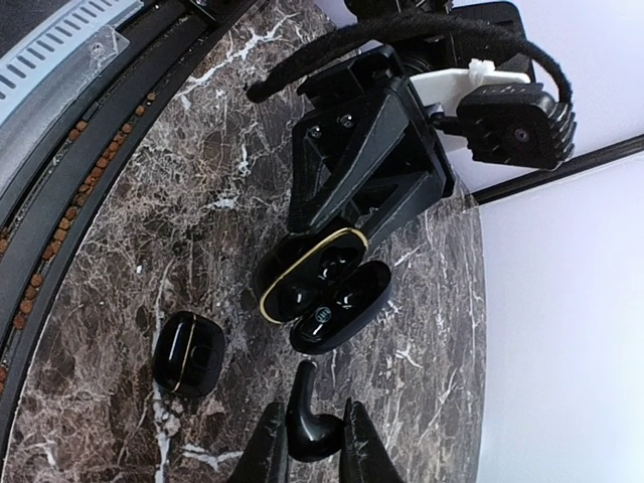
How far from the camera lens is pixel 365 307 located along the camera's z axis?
5.43 inches

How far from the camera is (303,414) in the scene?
0.272ft

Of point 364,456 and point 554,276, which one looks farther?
point 554,276

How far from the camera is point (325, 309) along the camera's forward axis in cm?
14.6

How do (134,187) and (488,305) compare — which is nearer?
(134,187)

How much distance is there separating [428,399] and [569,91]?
420 millimetres

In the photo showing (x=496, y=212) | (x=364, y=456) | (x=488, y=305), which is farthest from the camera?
(x=496, y=212)

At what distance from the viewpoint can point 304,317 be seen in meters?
0.147

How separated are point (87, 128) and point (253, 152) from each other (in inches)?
5.83

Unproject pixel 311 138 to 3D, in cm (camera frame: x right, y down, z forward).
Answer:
(0.0, -5.6, 17.9)

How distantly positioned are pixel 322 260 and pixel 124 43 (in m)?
0.242

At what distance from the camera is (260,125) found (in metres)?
0.316

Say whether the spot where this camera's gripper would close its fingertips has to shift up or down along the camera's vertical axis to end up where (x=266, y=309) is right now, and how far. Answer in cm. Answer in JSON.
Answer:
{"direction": "up", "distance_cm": 2.4}

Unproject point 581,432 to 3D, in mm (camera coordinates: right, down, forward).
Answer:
(492, 348, 431)

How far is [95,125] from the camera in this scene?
197 millimetres

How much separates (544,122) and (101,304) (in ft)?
0.812

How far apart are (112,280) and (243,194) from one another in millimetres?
130

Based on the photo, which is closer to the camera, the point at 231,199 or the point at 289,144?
the point at 231,199

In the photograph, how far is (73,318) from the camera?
164 mm

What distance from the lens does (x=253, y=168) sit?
0.296m

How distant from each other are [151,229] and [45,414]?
13.7 centimetres

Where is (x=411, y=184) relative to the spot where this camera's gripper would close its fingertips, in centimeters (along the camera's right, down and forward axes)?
(5.0, -8.2, 7.7)

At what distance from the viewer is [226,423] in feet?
0.713

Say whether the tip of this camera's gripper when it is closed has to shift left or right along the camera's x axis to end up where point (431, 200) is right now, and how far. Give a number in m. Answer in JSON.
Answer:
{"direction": "right", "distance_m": 0.064}

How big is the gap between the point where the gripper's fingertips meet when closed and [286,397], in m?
0.183

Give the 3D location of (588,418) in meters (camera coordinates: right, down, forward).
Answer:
(0.507, 0.323, 0.435)

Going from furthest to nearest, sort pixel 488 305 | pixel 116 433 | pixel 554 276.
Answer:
pixel 488 305, pixel 554 276, pixel 116 433
